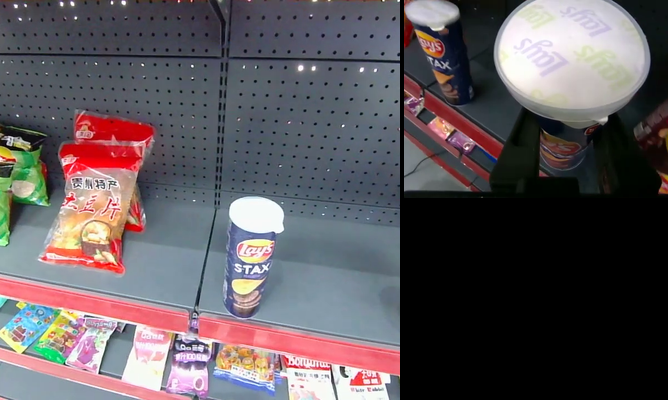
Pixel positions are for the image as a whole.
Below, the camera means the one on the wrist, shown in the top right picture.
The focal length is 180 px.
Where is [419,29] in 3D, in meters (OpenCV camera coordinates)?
(-0.167, -0.100, 0.273)

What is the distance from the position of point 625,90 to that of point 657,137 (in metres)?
0.37

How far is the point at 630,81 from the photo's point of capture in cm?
6.6

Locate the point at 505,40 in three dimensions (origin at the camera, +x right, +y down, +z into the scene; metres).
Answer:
(-0.013, -0.025, 0.079)

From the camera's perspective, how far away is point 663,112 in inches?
12.47

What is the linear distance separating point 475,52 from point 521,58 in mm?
515

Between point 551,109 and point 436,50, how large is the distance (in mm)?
292

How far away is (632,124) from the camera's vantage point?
1.454 feet

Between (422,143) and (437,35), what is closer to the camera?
(437,35)

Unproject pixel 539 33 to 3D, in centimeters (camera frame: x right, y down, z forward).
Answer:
(0.2, -2.8, 7.7)

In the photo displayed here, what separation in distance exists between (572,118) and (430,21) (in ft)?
0.93

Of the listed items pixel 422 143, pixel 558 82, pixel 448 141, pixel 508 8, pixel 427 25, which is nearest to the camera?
pixel 558 82

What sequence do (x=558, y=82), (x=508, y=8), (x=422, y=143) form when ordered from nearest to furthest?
(x=558, y=82), (x=508, y=8), (x=422, y=143)

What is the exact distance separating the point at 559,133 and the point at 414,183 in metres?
1.41

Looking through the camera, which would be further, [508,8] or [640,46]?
[508,8]

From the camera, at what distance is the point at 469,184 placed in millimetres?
1086

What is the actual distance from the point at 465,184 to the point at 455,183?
11.5 cm

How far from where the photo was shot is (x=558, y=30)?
0.253 feet

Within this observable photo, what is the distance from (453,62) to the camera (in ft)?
1.06

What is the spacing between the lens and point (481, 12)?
1.978ft

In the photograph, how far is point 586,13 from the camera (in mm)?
80

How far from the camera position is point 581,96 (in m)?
0.07

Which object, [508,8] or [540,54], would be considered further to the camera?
[508,8]
